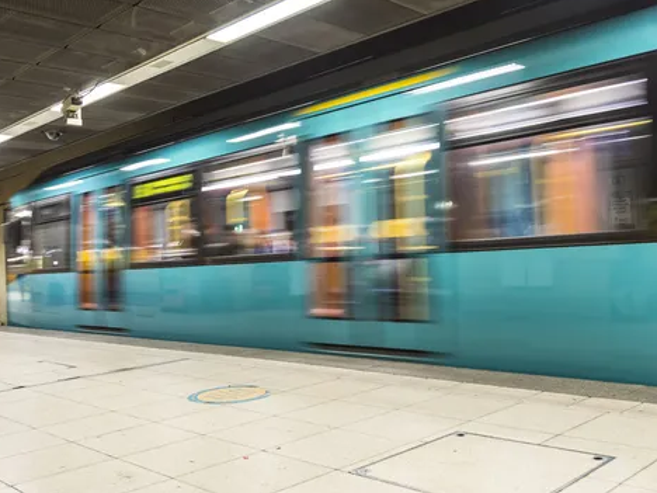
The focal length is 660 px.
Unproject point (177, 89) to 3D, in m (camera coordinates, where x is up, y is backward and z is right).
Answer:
(2.27, -9.41, -2.18)

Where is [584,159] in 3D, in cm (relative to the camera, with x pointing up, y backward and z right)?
(62, -468, 181)

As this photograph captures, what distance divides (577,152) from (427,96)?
1.45 metres

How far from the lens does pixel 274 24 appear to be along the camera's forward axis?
22.0 feet

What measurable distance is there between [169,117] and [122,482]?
9332mm

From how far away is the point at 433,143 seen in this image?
221 inches

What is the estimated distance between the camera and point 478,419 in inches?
168

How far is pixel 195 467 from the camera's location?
3543 millimetres

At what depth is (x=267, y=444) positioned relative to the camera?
155 inches

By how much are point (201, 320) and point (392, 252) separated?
3.14 m

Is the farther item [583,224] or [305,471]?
[583,224]

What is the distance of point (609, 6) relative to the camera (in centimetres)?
459

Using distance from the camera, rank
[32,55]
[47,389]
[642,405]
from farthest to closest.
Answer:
[32,55] → [47,389] → [642,405]

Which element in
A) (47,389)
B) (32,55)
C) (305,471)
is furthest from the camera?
(32,55)

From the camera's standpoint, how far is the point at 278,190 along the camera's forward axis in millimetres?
7033

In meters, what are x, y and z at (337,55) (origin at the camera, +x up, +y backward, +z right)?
(2.66, -9.13, 0.13)

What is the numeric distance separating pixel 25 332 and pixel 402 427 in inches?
376

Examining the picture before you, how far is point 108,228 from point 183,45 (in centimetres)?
371

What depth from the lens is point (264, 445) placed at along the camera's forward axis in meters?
3.90

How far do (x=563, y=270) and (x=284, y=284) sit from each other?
3069 mm

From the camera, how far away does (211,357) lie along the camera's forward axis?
731cm

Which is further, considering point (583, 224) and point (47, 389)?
point (47, 389)

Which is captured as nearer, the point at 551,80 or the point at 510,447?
the point at 510,447
